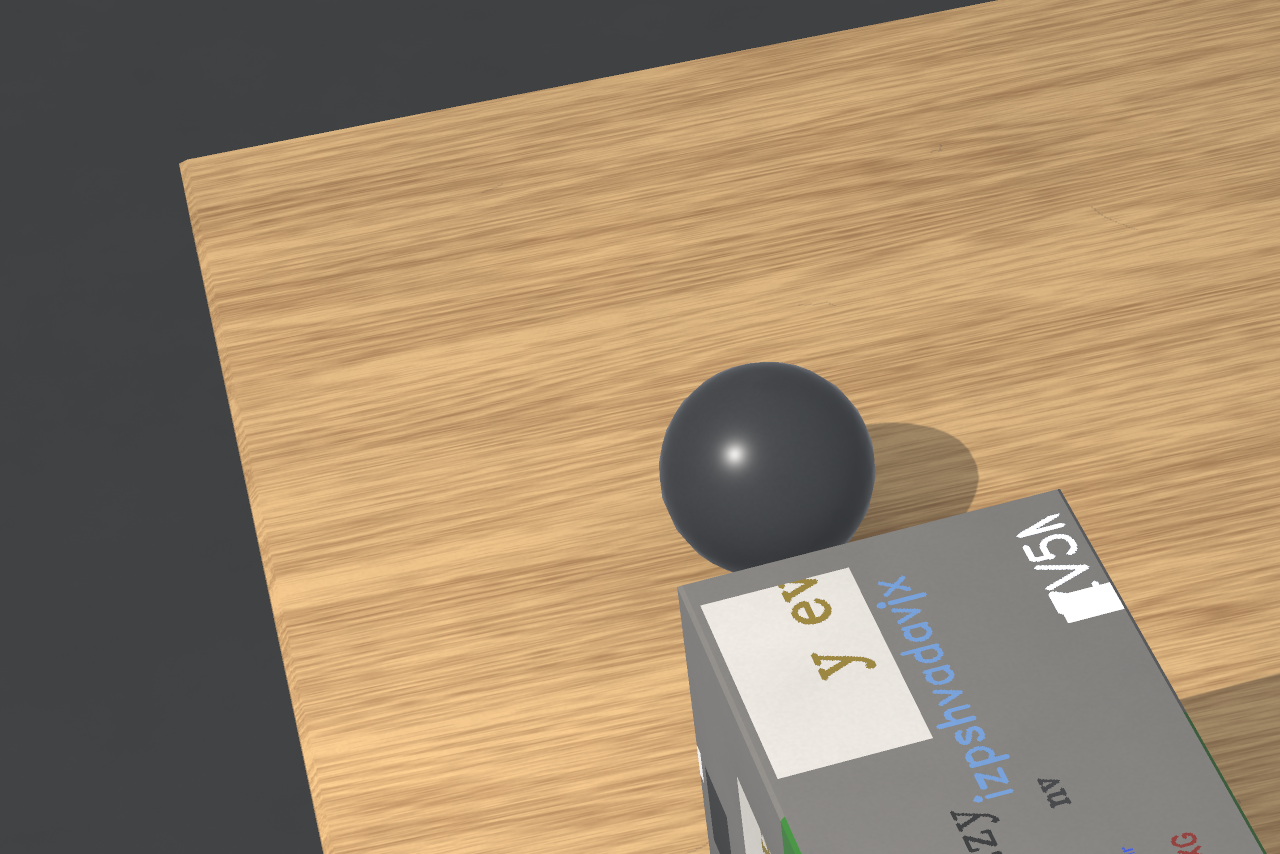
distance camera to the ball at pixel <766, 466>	85.4 cm.
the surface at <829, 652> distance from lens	75.0 cm.
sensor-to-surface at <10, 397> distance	221.7 cm.
